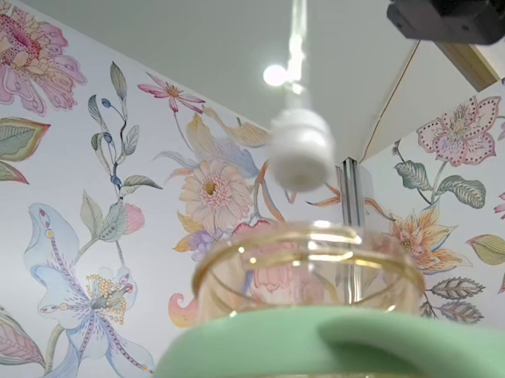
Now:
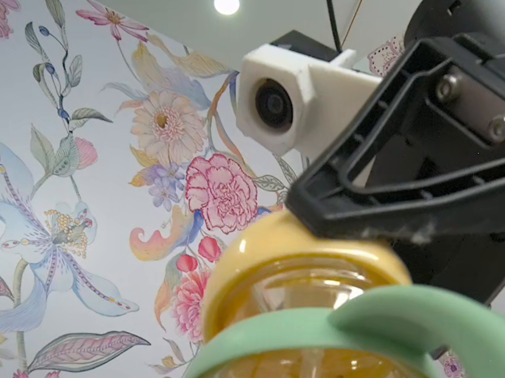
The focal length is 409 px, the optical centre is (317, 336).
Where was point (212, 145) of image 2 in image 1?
[258, 212]
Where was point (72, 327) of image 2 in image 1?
out of view
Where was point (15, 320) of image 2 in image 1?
out of view
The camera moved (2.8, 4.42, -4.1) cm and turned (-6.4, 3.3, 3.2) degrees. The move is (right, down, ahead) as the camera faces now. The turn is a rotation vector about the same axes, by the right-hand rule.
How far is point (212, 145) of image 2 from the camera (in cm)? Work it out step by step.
Match in image 1: (258, 212)
Lens distortion: small, but non-square pixels can throw off triangulation
Depth ≈ 78.6 cm
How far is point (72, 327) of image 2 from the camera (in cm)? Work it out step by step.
Match in image 1: out of view, so can't triangulate
Depth ≈ 57.1 cm
